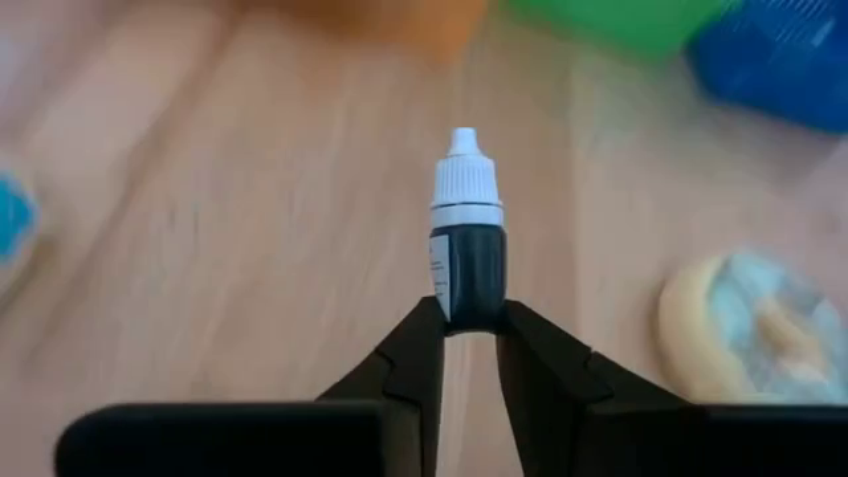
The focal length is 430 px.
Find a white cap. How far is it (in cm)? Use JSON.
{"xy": [465, 180], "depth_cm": 10.4}
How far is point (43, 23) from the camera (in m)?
0.18
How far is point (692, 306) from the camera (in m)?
0.17
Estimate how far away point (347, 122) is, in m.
0.20
